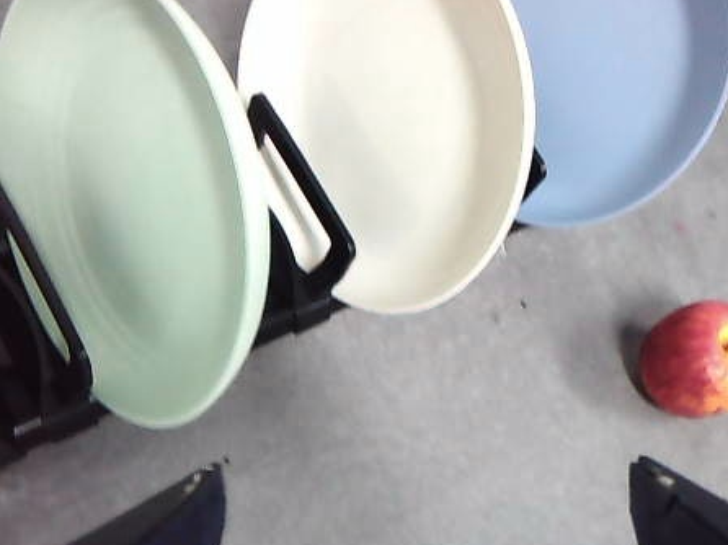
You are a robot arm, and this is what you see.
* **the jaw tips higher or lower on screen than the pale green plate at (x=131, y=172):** lower
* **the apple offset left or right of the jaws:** right: 16.7 cm
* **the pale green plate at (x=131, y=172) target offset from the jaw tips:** left: 13.4 cm / up: 2.3 cm / forward: 22.6 cm
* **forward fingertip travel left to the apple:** 30.3 cm
